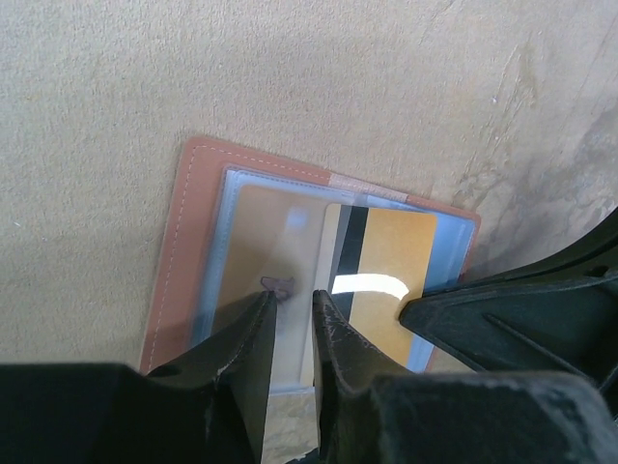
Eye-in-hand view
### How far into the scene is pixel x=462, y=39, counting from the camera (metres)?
Around 0.171 metres.

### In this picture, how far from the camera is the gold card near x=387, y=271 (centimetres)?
Estimated at 17.7 centimetres.

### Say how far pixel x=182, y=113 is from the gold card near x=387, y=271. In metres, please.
Just about 0.111 metres.

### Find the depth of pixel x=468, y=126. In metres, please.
0.188 metres or so.

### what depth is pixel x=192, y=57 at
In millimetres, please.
Close to 121 millimetres.

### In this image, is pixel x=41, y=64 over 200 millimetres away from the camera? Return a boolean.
false

